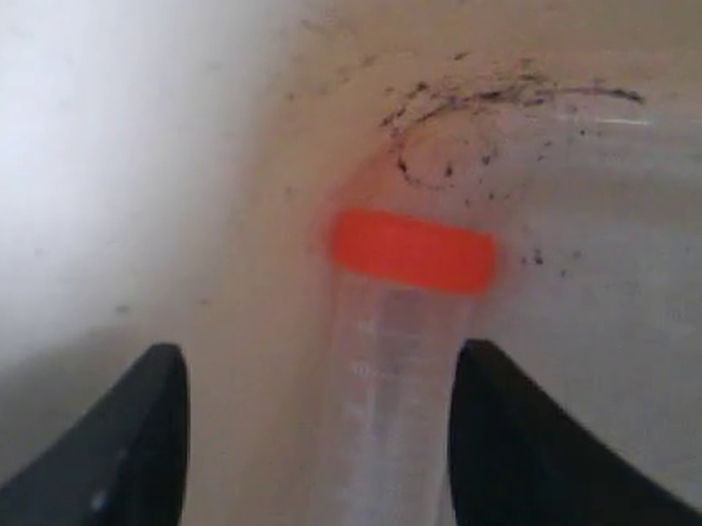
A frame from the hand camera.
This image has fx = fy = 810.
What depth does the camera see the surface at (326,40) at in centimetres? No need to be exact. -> around 14 cm
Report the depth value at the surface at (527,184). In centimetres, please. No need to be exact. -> around 17 cm
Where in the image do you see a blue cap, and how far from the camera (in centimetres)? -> no blue cap in view
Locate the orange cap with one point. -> (409,250)
